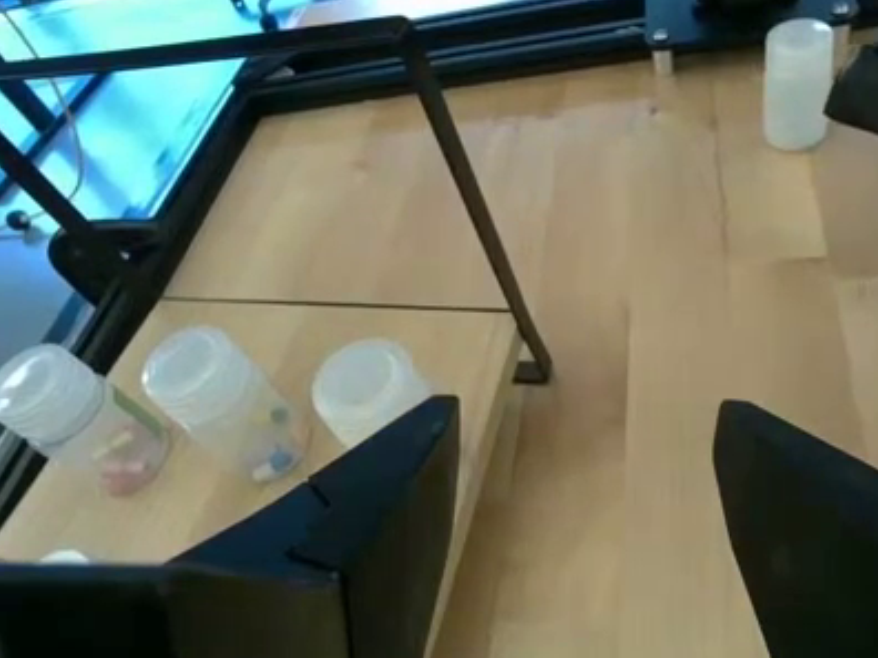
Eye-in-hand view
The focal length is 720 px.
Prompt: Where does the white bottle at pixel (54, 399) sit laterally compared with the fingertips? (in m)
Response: Left 0.180 m

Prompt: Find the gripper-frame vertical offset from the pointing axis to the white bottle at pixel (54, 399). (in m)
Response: Down 0.063 m

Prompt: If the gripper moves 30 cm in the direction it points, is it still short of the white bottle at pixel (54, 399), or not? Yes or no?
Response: No

